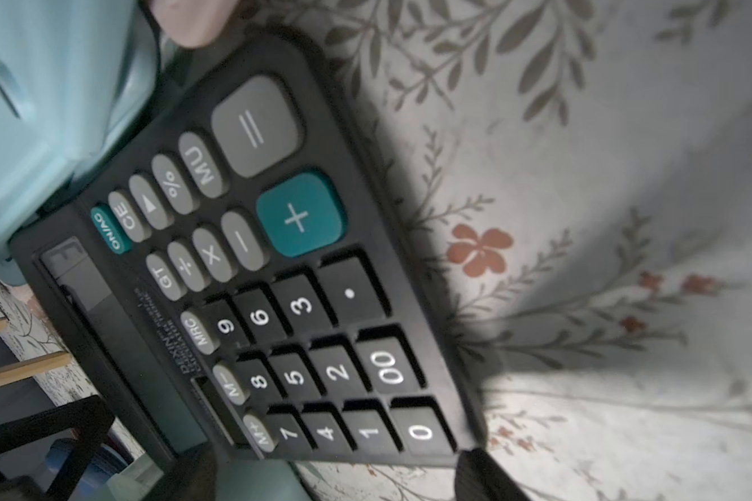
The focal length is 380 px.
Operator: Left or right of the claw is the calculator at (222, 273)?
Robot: left
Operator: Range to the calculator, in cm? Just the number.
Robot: 11.4
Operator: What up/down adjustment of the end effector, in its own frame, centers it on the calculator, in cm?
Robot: 3.1 up
